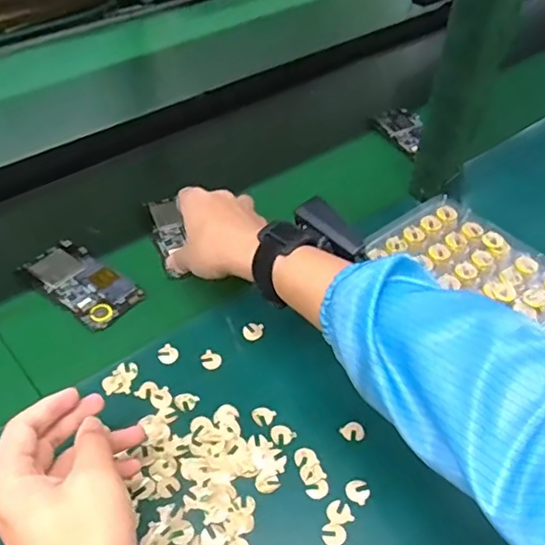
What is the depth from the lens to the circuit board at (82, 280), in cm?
56.2
